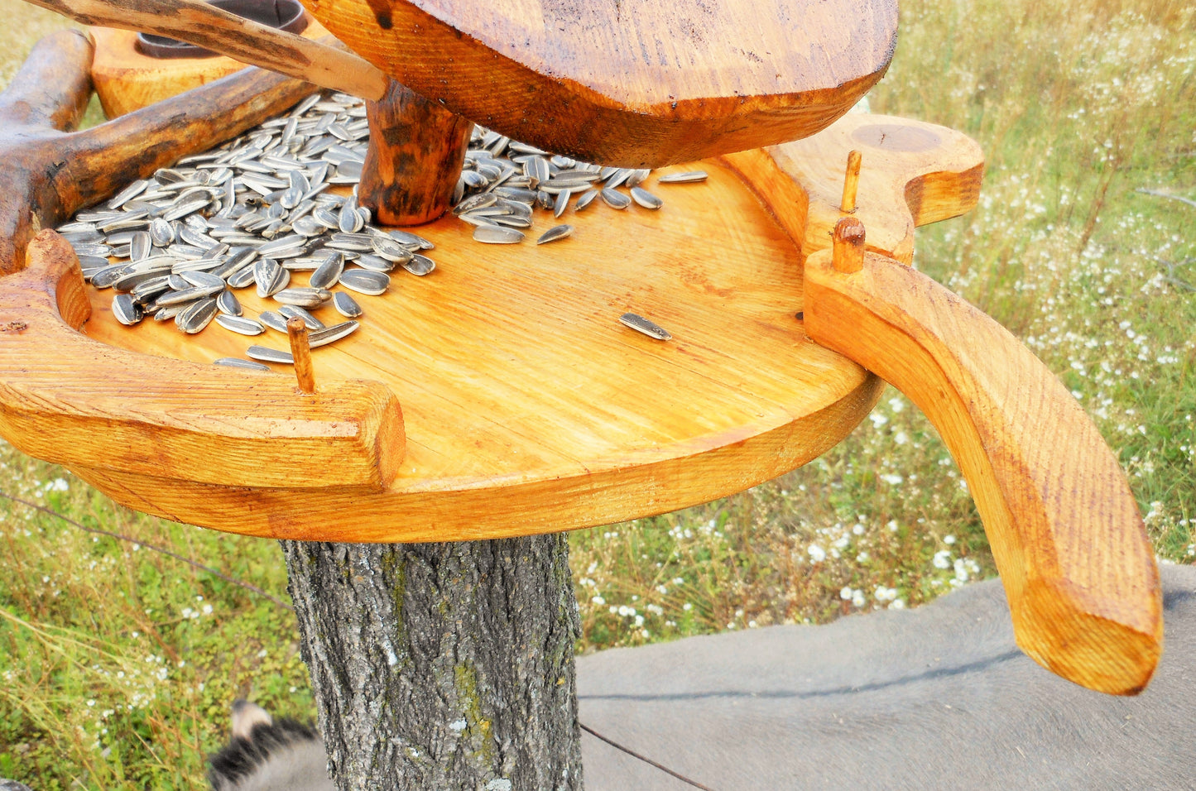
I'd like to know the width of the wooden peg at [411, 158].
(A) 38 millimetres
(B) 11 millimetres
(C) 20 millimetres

(A)

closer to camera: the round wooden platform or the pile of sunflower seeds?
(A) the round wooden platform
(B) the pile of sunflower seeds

(A)

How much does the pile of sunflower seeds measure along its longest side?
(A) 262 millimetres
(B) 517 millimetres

(A)

